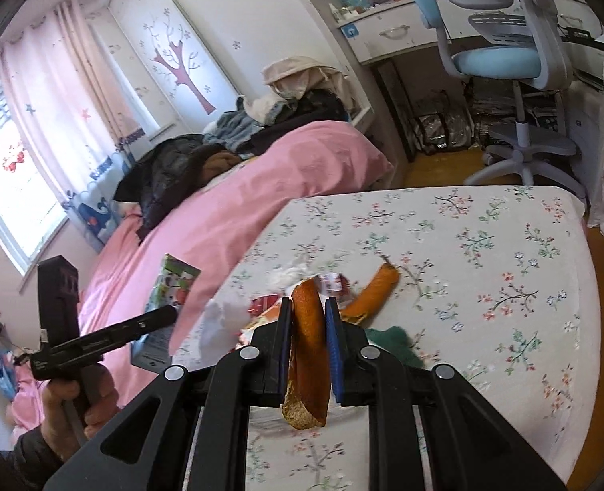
Please give distance of the point at 197,364 from the point at 139,236. Use mm.

948 millimetres

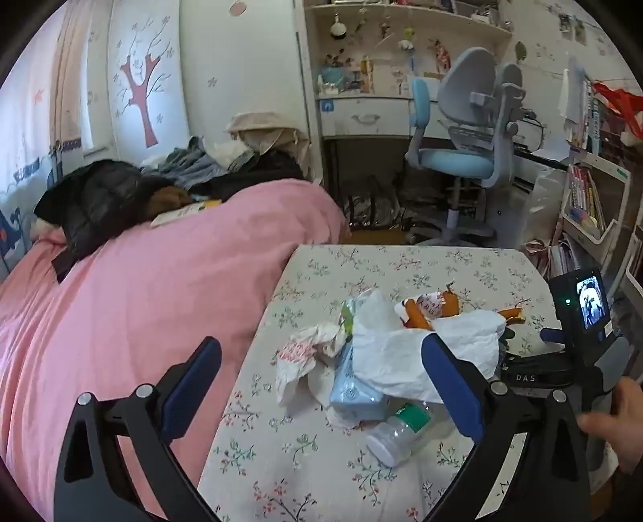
Please give distance of the point at 464,200 from the point at 261,427. Use mm.

1465 millimetres

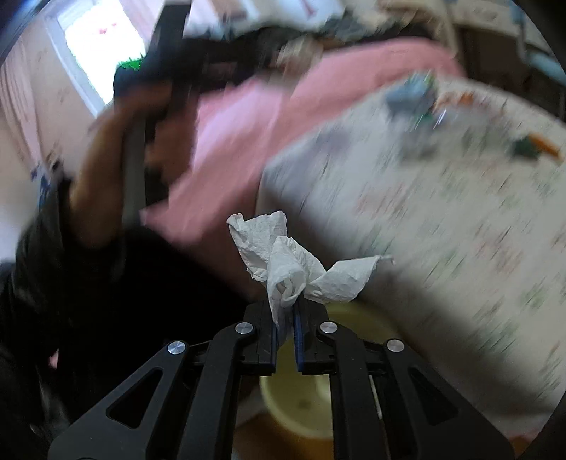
Please give distance of the point at 317,113 from the point at 259,200. Use mm.

188 millimetres

